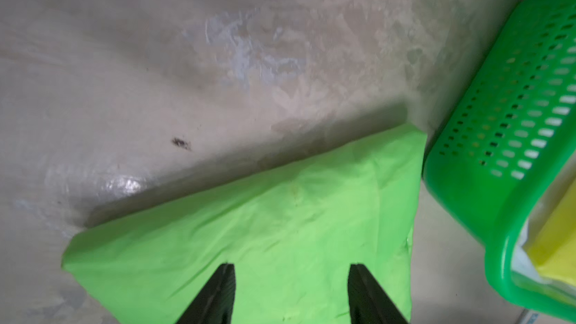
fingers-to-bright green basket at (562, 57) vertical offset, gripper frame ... 0.07 meters up
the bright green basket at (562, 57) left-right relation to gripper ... Right
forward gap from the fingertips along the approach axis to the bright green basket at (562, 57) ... 0.10 meters
